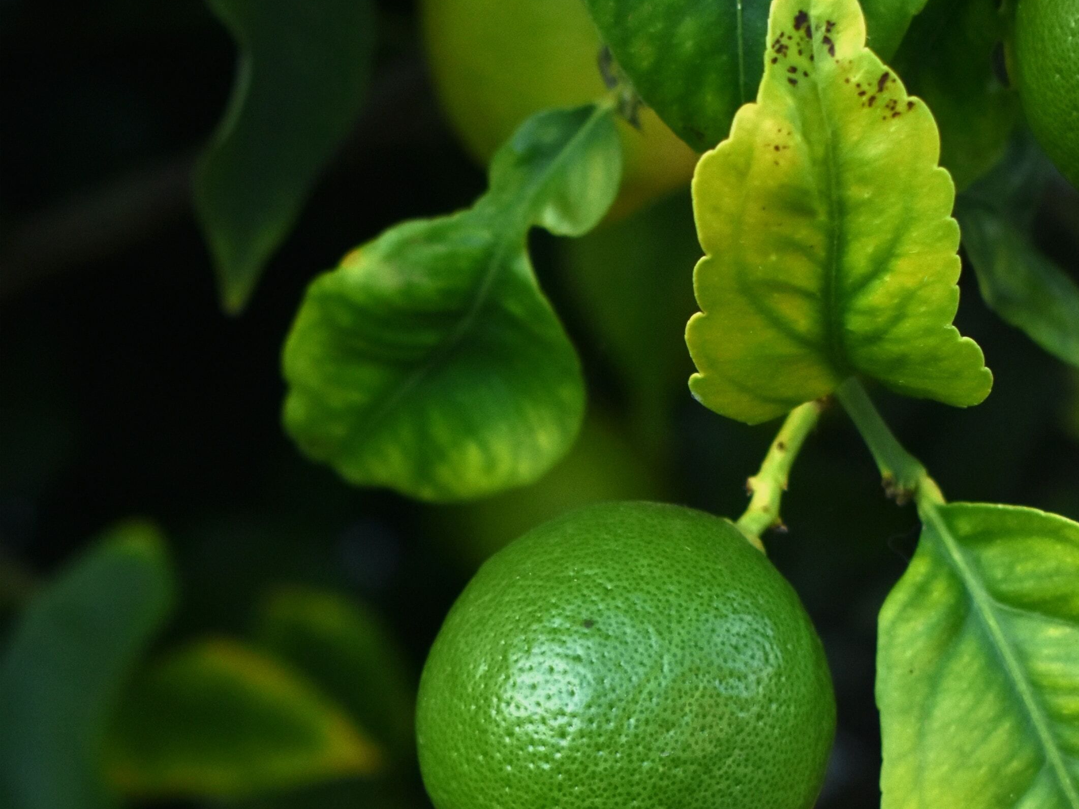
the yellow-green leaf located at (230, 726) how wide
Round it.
3 centimetres
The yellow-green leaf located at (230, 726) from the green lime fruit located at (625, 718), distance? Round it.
20 centimetres
